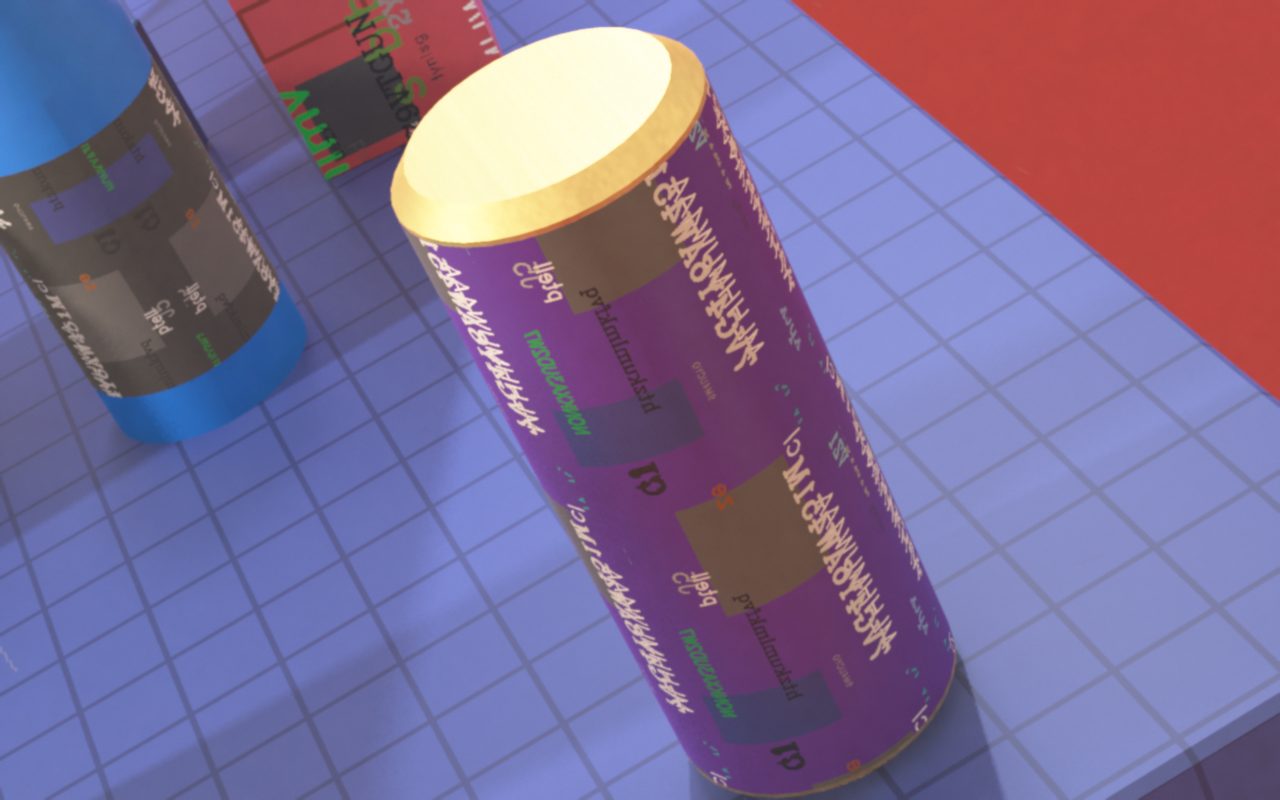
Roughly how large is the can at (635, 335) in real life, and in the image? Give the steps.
Real size ≈ 13.9 cm
Opposite edges: (511, 53), (835, 787)
Apparent size = √((835 - 511)² + (787 - 53)²) = 802 px
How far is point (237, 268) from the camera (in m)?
0.645
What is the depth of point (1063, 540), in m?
0.511
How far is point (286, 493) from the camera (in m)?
0.622
